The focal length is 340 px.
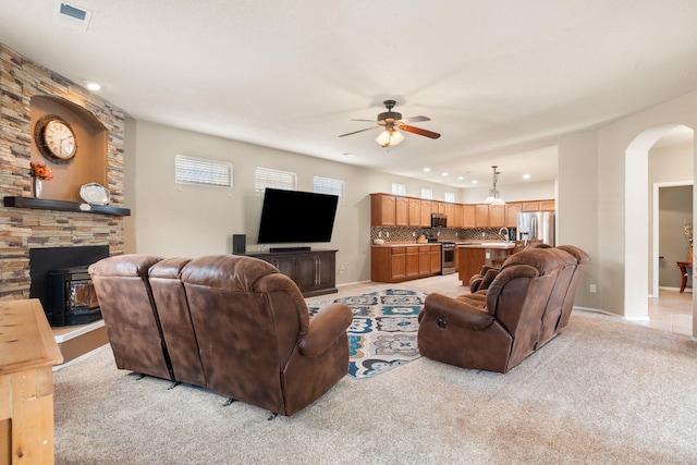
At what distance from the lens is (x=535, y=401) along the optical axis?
8.08 ft

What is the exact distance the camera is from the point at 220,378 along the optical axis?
7.76 ft

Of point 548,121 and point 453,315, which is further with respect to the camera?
point 548,121

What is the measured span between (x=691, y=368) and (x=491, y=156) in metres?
4.71

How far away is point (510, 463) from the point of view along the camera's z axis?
1.80 m

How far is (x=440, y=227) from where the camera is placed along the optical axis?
1005cm

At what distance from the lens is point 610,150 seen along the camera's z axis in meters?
4.95

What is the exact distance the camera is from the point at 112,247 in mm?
4301

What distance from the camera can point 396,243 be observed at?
896 cm

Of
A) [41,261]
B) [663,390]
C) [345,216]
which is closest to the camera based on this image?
[663,390]

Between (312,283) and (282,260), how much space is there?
80cm

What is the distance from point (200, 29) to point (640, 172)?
18.6 ft

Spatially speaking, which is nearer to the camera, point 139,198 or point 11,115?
point 11,115

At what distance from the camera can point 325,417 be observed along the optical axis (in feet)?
7.38

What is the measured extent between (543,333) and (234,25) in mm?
3978

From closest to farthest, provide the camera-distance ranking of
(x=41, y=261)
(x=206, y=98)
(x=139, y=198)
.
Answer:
(x=41, y=261) < (x=206, y=98) < (x=139, y=198)

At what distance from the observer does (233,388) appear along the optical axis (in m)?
2.32

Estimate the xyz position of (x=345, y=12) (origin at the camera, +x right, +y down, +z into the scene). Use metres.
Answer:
(-0.02, -1.55, 2.40)

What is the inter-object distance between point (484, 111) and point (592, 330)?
303cm

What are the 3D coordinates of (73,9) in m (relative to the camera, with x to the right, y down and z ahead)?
(-1.95, -1.58, 2.42)

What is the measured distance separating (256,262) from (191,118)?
3.57 meters

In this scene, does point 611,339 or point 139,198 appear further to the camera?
point 139,198

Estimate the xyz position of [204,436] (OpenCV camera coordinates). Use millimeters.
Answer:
(-871, 1230, 2061)
